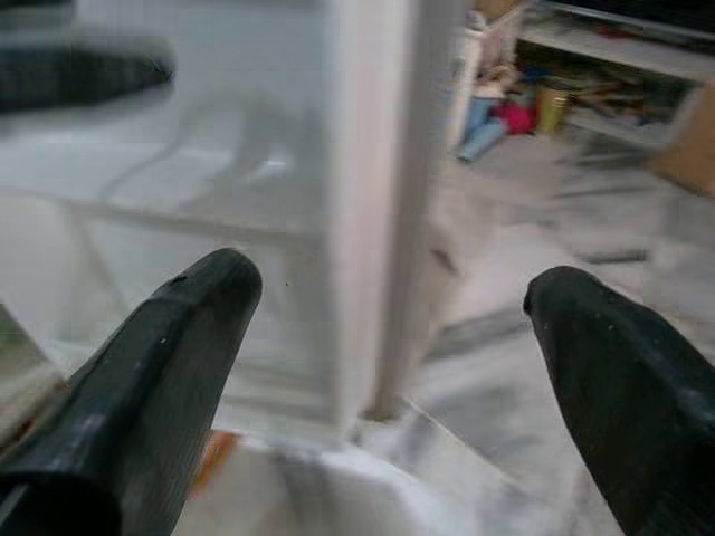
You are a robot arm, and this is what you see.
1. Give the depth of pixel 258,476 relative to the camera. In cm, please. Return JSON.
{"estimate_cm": 79.0}
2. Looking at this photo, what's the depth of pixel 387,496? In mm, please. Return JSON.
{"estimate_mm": 768}
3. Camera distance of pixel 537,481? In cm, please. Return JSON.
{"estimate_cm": 79.4}
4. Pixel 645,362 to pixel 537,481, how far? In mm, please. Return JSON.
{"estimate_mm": 864}
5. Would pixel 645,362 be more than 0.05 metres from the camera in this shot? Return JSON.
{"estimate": true}
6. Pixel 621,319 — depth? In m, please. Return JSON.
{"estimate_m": 0.073}
